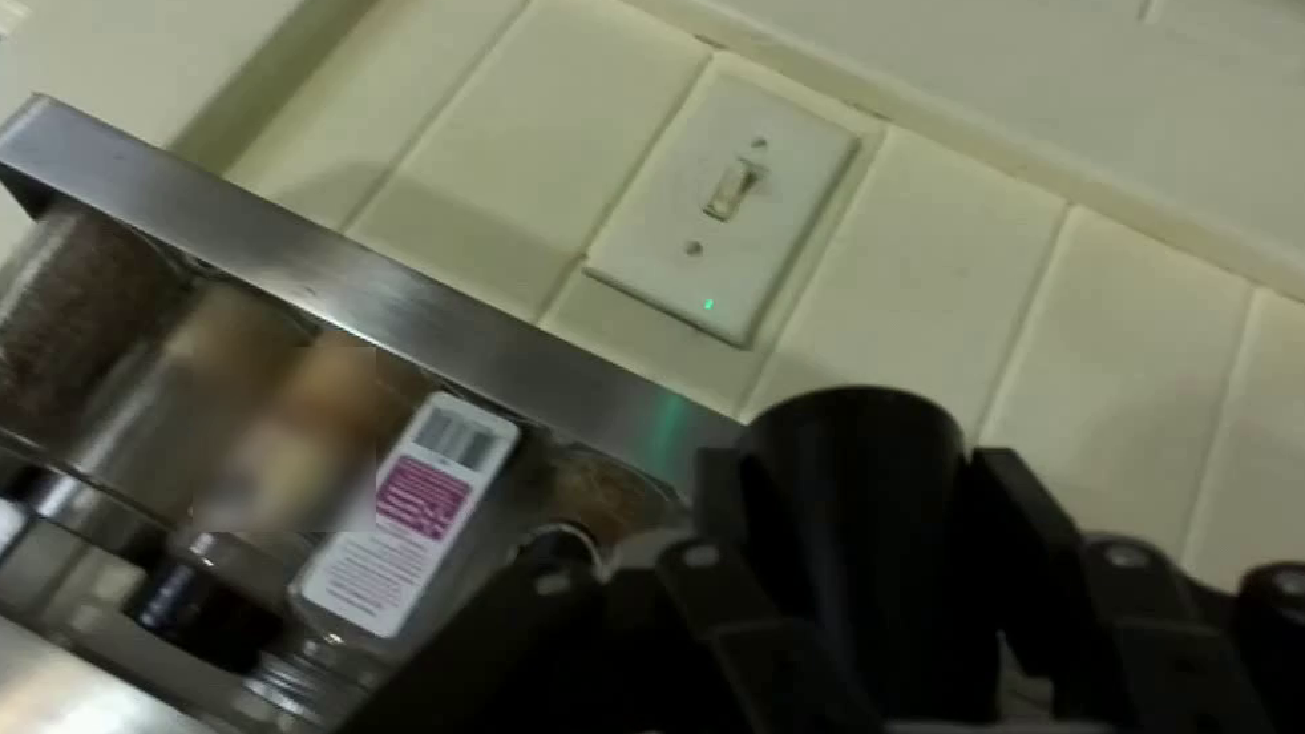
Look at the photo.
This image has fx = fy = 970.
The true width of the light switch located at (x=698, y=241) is 0.069 m.
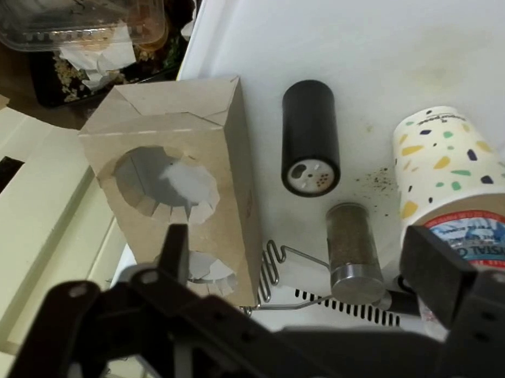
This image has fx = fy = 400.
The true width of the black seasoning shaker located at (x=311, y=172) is 0.036 m.
